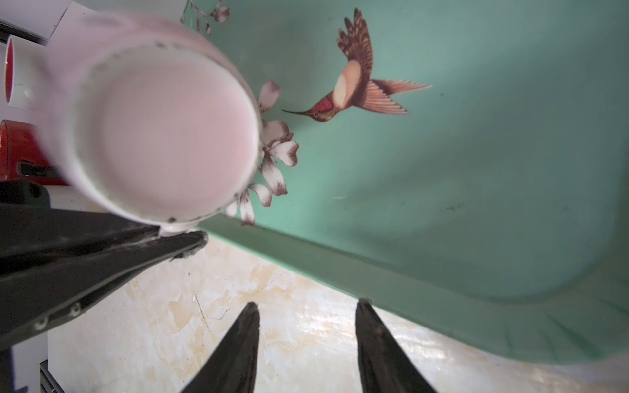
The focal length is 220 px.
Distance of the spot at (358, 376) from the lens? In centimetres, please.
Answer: 12.7 centimetres
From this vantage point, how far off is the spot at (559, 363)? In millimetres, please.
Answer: 73 millimetres
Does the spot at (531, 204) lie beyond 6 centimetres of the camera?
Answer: yes
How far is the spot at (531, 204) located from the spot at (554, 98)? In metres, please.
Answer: 0.039 metres
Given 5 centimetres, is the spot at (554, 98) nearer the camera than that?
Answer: no
